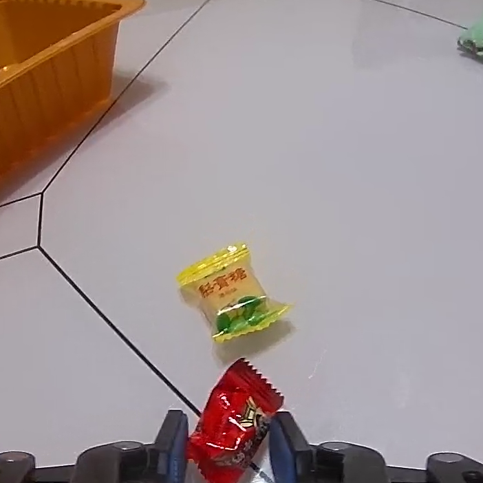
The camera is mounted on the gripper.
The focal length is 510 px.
Estimate the camera's range to the orange tray at pixel (39, 27). (Unit: mm) Number only.

352

Estimate the camera's range to the yellow packet at pixel (234, 301). (Unit: mm) Number only.

195

Estimate the camera's range to the red candy at pixel (234, 422). (Unit: mm) Number only.

140

Actual length of the red candy at pixel (234, 422), please. (Unit: mm) Number only.

36

gripper aperture needed for the red candy at pixel (234, 422)? (Unit: mm) Number only.

19

